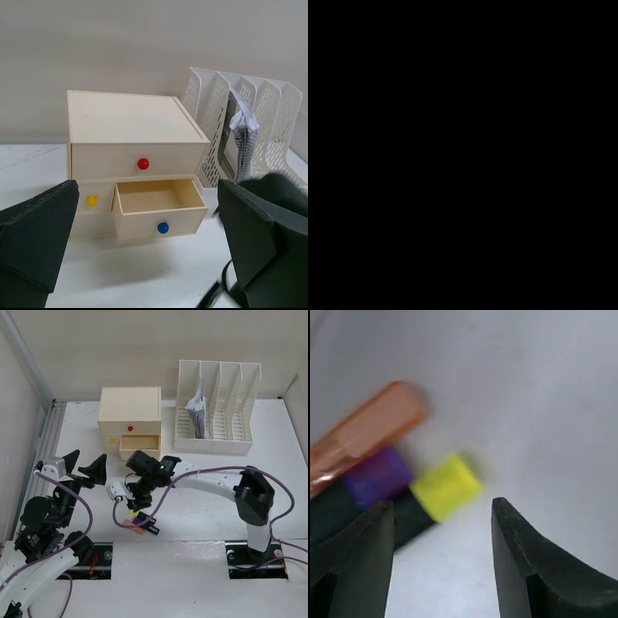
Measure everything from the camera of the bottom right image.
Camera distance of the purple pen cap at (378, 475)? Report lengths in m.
0.234
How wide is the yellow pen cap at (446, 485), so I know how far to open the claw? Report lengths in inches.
1.4
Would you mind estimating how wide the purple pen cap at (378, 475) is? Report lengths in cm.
3.4
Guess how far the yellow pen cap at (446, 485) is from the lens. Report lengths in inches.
9.3
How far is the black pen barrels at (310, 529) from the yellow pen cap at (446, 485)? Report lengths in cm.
7.9
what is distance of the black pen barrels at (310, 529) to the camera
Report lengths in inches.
9.2
